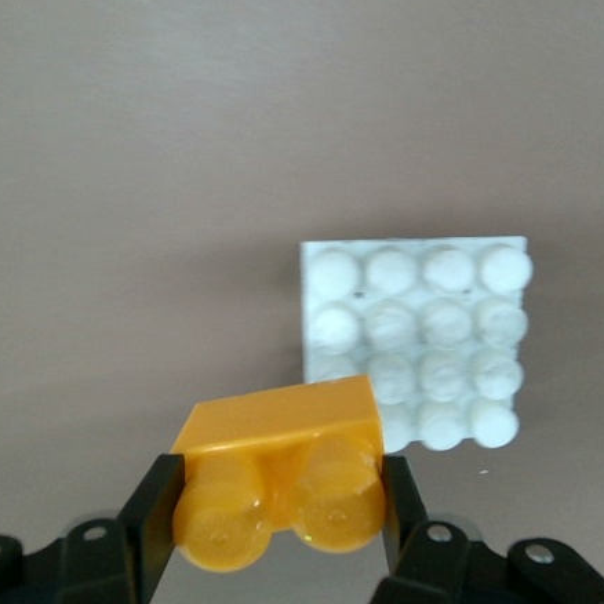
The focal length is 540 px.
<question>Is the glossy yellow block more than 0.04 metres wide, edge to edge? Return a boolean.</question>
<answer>True</answer>
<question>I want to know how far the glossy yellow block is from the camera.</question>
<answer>~0.153 metres</answer>
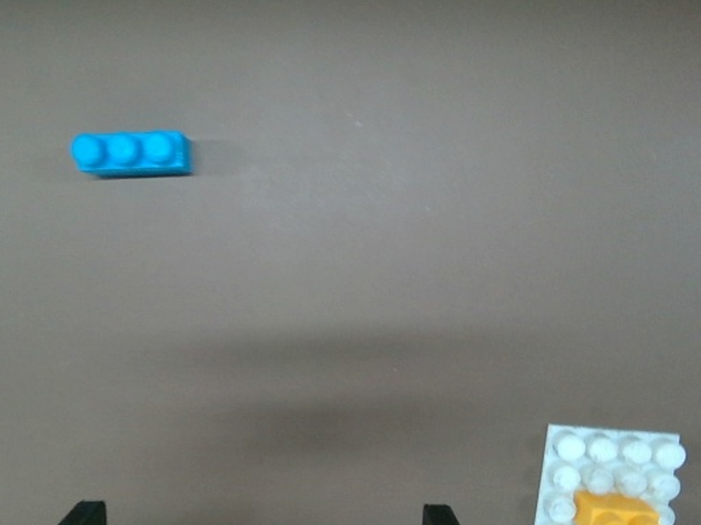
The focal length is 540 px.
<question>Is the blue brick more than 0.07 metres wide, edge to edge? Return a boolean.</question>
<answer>False</answer>
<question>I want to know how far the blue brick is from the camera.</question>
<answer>~0.461 metres</answer>
